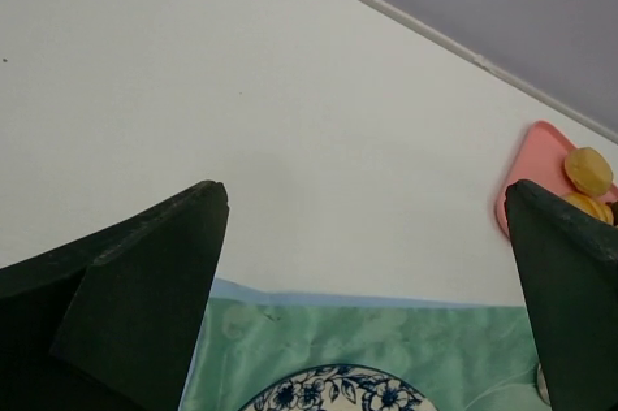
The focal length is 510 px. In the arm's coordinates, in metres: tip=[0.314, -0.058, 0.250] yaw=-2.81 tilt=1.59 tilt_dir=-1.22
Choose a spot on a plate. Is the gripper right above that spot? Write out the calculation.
Plate: pixel (332, 402)
Going straight down, the gripper lands at: (171, 378)
Gap right in the picture ~ 0.103 m
Gap up in the picture ~ -0.003 m
Picture right, in the arm's axes = (cos(yaw), sin(yaw)) = (cos(-2.81), sin(-2.81)) = (-0.946, -0.326)
Picture up, in the arm's axes = (-sin(yaw), cos(yaw)) = (0.326, -0.946)
Move = gap right * picture right + gap up * picture up = 0.103 * (-0.946, -0.326) + (-0.003) * (0.326, -0.946) = (-0.098, -0.031) m
Target = tip + move = (0.314, -0.058) + (-0.098, -0.031) = (0.216, -0.089) m
Distance to move = sqrt((-0.098)**2 + (-0.031)**2) = 0.103 m
Lined up (within 0.02 m)? 0.103 >= 0.02, so no
